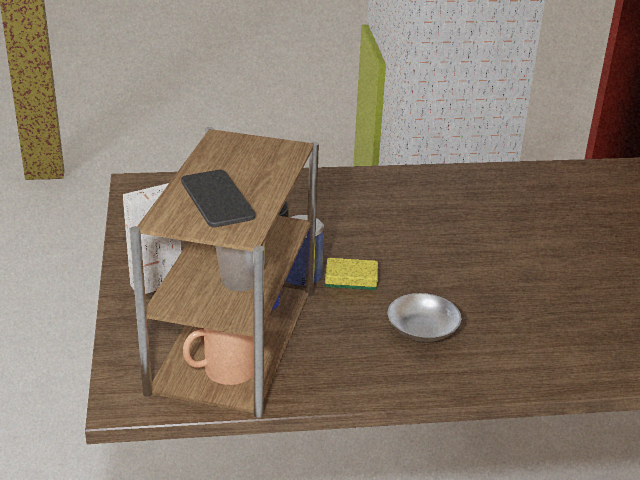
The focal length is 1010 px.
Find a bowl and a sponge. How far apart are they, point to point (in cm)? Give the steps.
Bowl: at (424, 317), depth ≈ 173.5 cm
Sponge: at (351, 274), depth ≈ 180.0 cm
Difference across the image ≈ 14.3 cm
Depth difference = 180.0 − 173.5 = 6.5 cm
Distance = √(difference across the image² + depth difference²) = √(14.3² + 6.5²) = 15.7 cm
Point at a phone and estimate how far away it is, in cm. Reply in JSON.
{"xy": [217, 198], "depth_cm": 145.4}
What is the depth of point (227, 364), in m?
1.546
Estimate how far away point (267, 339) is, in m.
1.666
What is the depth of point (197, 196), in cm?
145.7
